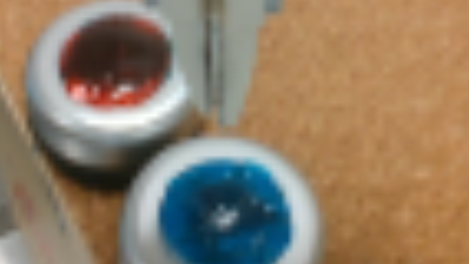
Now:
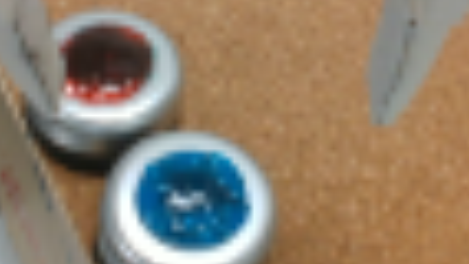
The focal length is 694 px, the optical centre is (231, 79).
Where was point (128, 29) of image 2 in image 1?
[143, 22]
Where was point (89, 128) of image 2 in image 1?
[101, 138]
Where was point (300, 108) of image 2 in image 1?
[340, 105]
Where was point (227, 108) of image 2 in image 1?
[258, 108]
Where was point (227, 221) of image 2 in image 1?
[267, 242]
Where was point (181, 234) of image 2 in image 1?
[213, 260]
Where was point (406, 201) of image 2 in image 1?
[468, 207]
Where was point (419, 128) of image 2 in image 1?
out of view
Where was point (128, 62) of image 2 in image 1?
[144, 60]
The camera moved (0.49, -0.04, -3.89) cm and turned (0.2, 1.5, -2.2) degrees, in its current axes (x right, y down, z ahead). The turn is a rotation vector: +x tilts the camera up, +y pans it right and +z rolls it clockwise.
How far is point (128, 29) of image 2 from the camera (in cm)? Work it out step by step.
Match in image 1: (143, 22)
Lens distortion: small
With the camera's turn undone = (143, 22) rotated by (-0.2, -1.5, 2.2) degrees = (127, 21)
Disparity in y = 21 - 29 = -8 px, too small to triangulate
Depth ≈ 30.8 cm
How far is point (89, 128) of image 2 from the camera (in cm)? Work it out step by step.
Match in image 1: (101, 138)
Lens distortion: small
With the camera's turn undone = (101, 138) rotated by (-0.2, -1.5, 2.2) degrees = (80, 135)
Disparity in x = 80 - 89 = -9 px, too small to triangulate
Depth ≈ 28.3 cm
